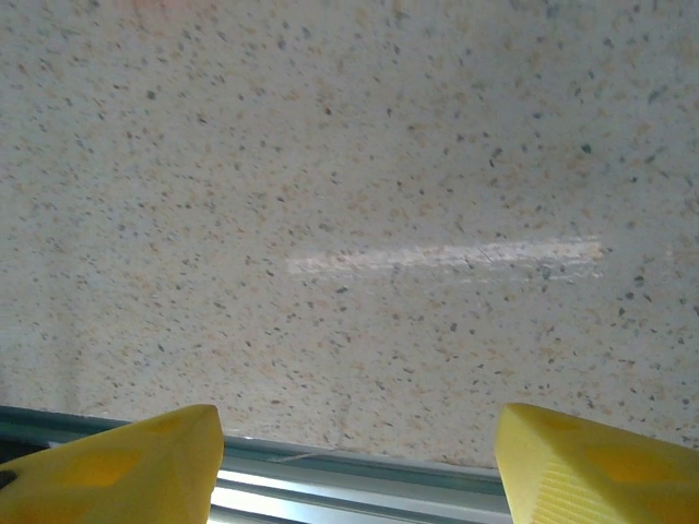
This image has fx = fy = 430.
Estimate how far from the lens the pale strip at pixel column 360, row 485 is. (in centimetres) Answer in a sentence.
Looking through the camera, the pale strip at pixel column 360, row 485 is about 24.2 cm away.

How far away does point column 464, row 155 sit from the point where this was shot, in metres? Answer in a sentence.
The estimated depth of point column 464, row 155 from the camera is 0.142 m.

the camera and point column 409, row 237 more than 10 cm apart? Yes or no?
Yes

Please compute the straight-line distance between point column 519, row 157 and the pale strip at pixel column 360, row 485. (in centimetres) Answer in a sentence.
The Euclidean distance from point column 519, row 157 to the pale strip at pixel column 360, row 485 measures 19.7 cm.

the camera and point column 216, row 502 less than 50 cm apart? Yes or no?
Yes

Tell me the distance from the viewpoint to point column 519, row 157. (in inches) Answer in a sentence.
In this image, the depth of point column 519, row 157 is roughly 5.4 in.

